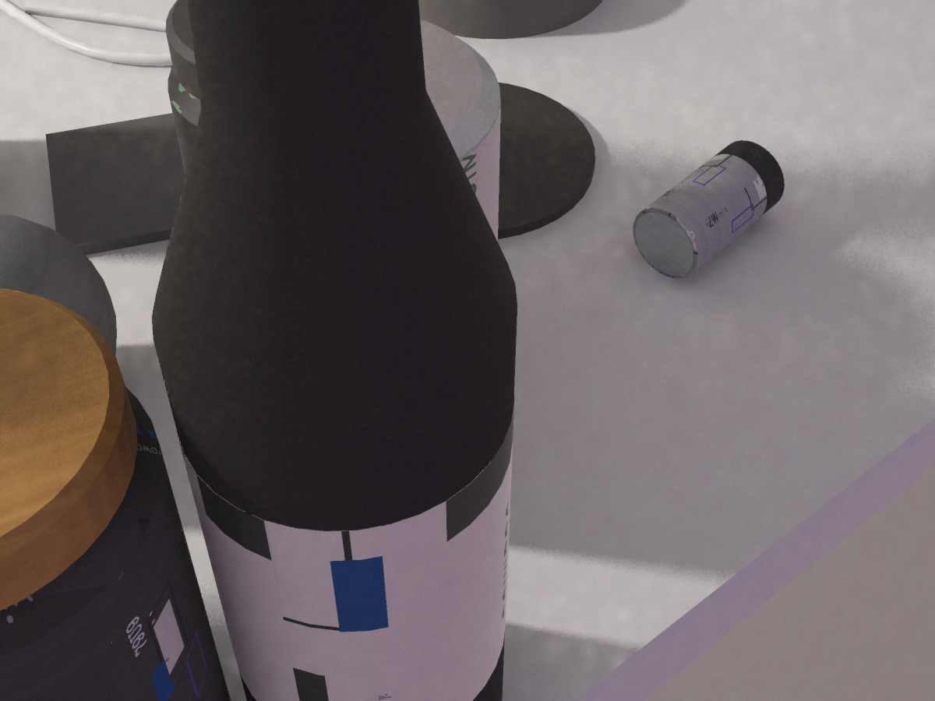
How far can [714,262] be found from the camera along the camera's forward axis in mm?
419

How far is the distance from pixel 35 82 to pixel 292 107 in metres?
0.370

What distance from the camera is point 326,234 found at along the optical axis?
0.172 m

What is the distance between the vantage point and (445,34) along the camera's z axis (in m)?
0.292

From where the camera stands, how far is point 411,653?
0.768 feet

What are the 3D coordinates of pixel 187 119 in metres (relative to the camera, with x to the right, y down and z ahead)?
(-0.074, -0.061, 0.333)

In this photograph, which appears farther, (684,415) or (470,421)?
(684,415)

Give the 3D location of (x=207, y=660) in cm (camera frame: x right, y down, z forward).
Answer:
(-5.2, 6.2, 25.2)

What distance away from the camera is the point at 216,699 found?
26.0 cm

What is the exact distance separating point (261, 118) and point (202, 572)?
198mm

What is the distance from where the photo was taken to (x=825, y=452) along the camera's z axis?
0.362 m

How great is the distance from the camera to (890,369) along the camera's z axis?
38.5cm

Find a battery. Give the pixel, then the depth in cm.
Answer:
(708, 209), 40.0 cm

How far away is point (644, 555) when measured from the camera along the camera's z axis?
337 mm

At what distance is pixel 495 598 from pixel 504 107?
10.46 inches

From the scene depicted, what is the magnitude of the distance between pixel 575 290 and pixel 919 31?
217mm

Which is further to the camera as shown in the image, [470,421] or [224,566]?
[224,566]
